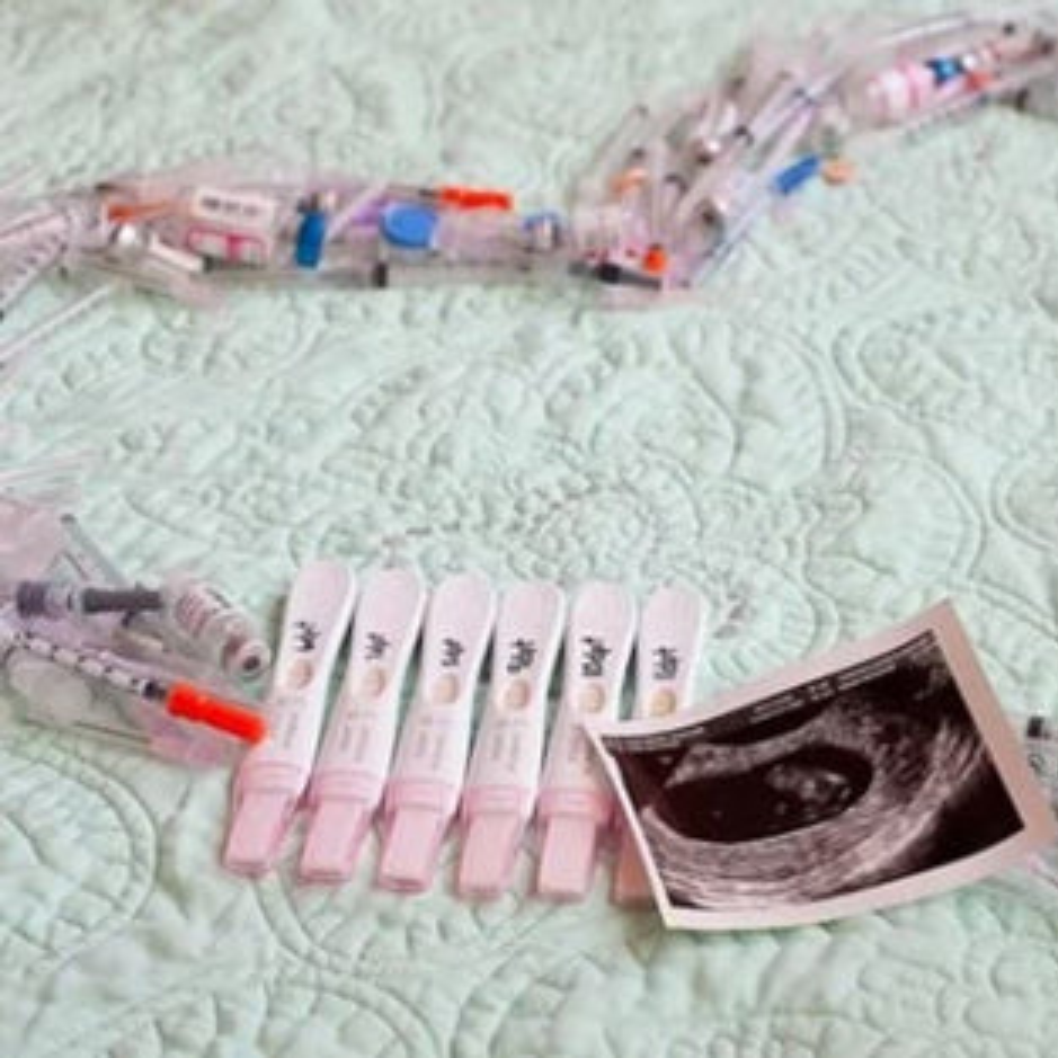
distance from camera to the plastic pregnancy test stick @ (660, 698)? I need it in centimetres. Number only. 87.5
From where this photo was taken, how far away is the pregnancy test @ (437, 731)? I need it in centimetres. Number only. 85.5
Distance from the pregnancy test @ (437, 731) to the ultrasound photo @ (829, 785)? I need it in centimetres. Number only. 11.4
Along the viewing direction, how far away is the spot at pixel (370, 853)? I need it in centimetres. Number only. 83.6
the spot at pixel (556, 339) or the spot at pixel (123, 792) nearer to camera spot at pixel (123, 792)
